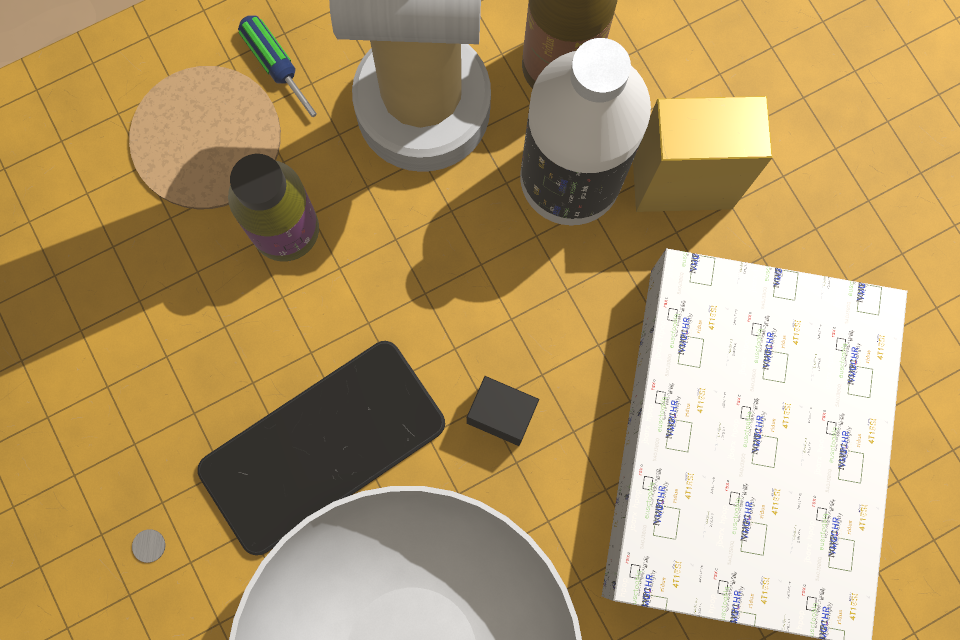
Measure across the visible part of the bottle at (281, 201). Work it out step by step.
Real size ≈ 4.3 cm
Edges: (239, 223), (305, 190)
Size in the image = √((305 − 239)² + (223 − 190)²) = 74 px
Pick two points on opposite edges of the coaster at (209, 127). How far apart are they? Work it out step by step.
Real size ≈ 9.9 cm
Edges: (148, 185), (256, 84)
Size in the image = √((256 − 148)² + (185 − 84)²) = 148 px
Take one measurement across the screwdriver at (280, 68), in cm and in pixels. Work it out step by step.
Real size ≈ 8.2 cm
Edges: (244, 17), (314, 116)
Size in the image = √((314 − 244)² + (116 − 17)²) = 121 px
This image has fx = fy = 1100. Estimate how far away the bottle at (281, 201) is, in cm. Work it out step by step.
Distance = focal length × real size ÷ size in the image = 1100 × 4.3 ÷ 74 = 63.9 cm
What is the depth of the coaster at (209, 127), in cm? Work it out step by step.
Distance = focal length × real size ÷ size in the image = 1100 × 9.9 ÷ 148 = 73.6 cm
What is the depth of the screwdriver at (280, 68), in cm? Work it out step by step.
Distance = focal length × real size ÷ size in the image = 1100 × 8.2 ÷ 121 = 74.5 cm
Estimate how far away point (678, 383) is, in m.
0.646
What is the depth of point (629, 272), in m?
0.719
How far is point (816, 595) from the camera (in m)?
0.622
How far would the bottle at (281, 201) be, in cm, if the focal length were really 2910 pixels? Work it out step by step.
Distance = focal length × real size ÷ size in the image = 2910 × 4.3 ÷ 74 = 169.1 cm
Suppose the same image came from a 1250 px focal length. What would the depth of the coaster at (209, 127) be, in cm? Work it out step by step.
Distance = focal length × real size ÷ size in the image = 1250 × 9.9 ÷ 148 = 83.6 cm
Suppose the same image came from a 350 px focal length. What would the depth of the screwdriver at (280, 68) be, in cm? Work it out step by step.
Distance = focal length × real size ÷ size in the image = 350 × 8.2 ÷ 121 = 23.7 cm
